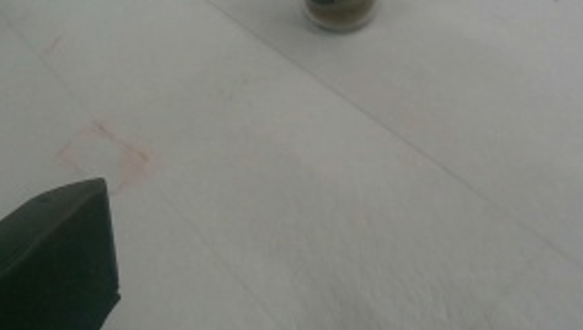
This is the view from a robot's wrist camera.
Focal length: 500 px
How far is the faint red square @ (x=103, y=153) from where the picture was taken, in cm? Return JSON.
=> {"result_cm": 24.2}
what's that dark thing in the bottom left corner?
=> probably a gripper finger
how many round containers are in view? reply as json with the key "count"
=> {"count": 1}
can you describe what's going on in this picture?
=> it's a close view of a pale, whitish surface with a few thin straight lines running across it and some faint reddish marks. the bottom of a round, clear-looking container shows at the top, and a dark gripper finger pokes in from the lower left. nothing is being held as far as can be seen.
